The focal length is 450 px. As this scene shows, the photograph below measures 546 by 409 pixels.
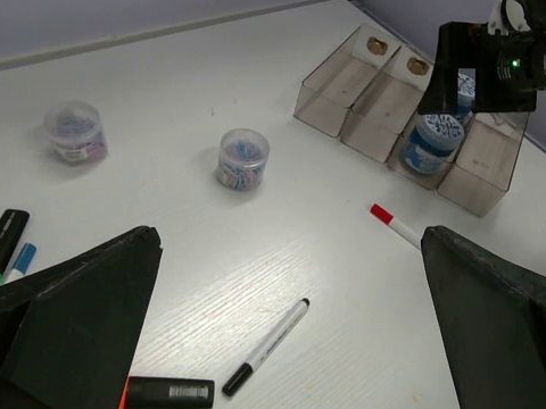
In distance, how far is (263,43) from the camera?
2.475 feet

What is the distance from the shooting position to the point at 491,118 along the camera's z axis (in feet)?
2.36

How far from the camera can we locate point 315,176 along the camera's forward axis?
1.929 feet

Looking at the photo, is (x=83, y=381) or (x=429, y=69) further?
(x=429, y=69)

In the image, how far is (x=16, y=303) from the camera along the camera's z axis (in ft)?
0.28

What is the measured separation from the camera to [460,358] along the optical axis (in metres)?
0.12

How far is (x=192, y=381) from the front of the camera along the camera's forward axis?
0.40 meters

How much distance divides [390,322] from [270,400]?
154 mm

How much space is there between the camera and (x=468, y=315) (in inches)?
4.28

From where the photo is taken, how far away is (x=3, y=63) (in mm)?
620

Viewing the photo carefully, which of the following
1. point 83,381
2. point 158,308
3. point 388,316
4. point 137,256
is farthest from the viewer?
point 388,316

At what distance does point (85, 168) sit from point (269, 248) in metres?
0.23

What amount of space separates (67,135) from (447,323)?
18.70 inches

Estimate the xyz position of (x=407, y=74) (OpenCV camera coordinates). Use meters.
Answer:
(0.236, -0.228, 0.754)

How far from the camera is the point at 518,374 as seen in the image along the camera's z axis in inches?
3.28

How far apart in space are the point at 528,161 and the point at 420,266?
32.5 centimetres

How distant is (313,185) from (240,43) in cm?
31.4

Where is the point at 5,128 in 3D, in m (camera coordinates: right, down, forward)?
(-0.316, -0.090, 0.544)

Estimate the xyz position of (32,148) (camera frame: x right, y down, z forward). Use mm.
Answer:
(-278, -66, 533)

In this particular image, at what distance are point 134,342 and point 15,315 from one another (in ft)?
0.19

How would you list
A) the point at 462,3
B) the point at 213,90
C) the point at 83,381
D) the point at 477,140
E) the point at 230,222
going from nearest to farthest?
the point at 83,381
the point at 230,222
the point at 213,90
the point at 477,140
the point at 462,3

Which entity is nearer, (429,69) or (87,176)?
(87,176)

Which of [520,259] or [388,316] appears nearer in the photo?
[388,316]
